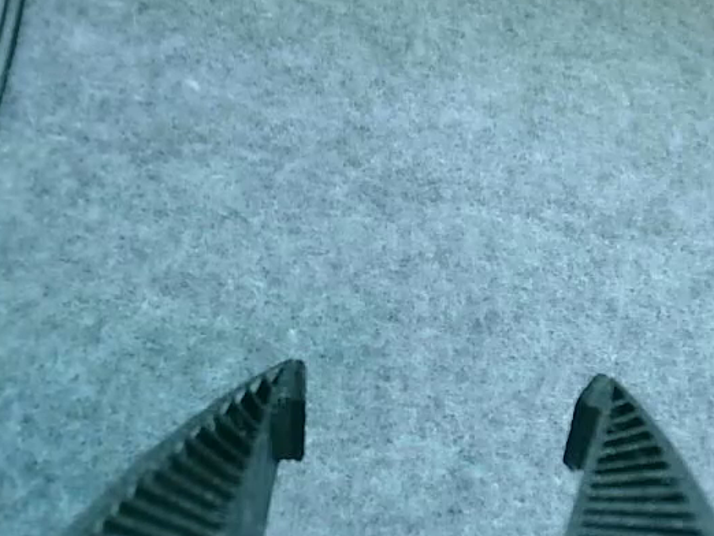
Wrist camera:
Between point column 391, row 141 and point column 391, row 413, the greater distance from the camera belongs to point column 391, row 141.
Between point column 520, row 529 and point column 690, row 416, the greater distance from the camera belongs to point column 690, row 416.
Point column 420, row 174 is at a depth of 19.5cm.
The estimated depth of point column 566, row 250 from the camera is 19.8cm.
The camera is separated from point column 327, row 37 by 20.8cm.
